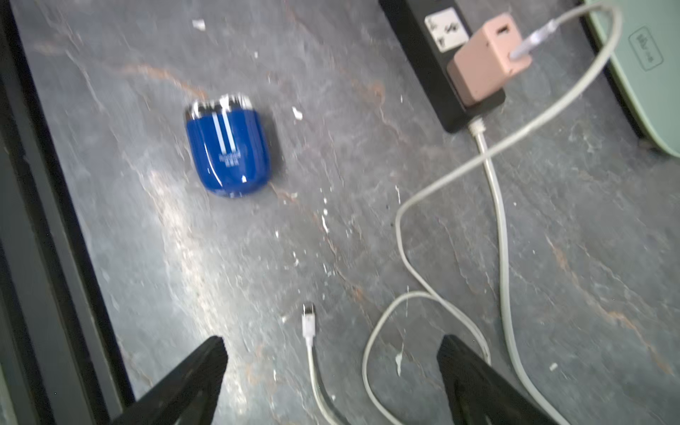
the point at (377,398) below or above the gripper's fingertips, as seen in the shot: Below
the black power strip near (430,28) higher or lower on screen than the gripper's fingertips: Higher
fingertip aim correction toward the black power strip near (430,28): Right: 8.7 cm; up: 13.1 cm
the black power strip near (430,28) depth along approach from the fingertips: 20.3 cm
